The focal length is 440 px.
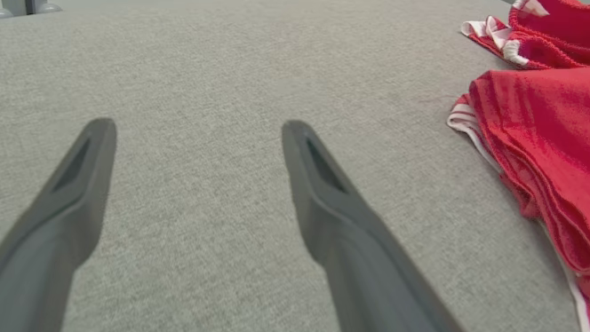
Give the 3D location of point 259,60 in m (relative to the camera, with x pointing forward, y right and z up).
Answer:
(0.310, -0.025, 0.076)

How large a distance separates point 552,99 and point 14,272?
27.8 cm

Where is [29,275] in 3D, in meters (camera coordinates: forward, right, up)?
(0.063, -0.040, -0.017)

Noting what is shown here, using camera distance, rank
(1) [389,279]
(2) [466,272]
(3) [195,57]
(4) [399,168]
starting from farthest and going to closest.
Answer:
(3) [195,57] > (4) [399,168] > (2) [466,272] > (1) [389,279]

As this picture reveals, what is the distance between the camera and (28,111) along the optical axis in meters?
0.22

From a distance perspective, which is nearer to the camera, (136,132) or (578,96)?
(136,132)

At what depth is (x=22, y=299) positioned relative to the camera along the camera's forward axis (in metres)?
0.06

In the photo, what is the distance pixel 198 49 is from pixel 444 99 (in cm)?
17.8

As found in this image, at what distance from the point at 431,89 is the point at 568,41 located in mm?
153

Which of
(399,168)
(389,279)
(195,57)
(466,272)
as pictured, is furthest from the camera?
(195,57)

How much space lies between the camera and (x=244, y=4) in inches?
15.65

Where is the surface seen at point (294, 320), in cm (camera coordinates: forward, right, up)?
(17.9, -0.1, -5.9)

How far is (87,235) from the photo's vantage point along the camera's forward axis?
0.256 ft

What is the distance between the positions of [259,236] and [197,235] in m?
0.03

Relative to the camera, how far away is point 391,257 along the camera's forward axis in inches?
2.90

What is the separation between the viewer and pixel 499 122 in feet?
0.92

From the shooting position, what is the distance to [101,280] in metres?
0.17

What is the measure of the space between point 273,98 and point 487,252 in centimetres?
13.9

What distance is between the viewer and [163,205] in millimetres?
197

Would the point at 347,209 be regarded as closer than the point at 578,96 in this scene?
Yes

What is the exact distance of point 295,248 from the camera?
20.1cm

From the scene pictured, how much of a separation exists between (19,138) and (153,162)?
7.0 centimetres

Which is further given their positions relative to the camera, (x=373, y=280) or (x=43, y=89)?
(x=43, y=89)
